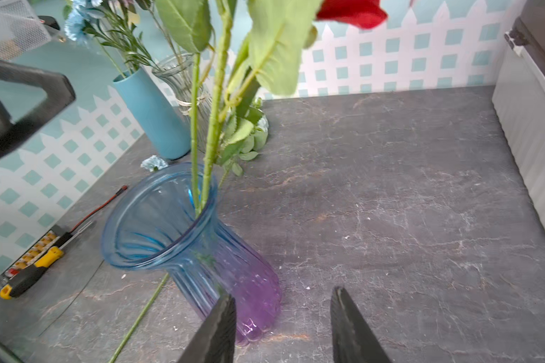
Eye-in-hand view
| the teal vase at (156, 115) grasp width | 84 millimeters |
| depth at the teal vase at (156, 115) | 578 millimeters |
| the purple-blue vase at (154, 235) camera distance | 226 millimeters |
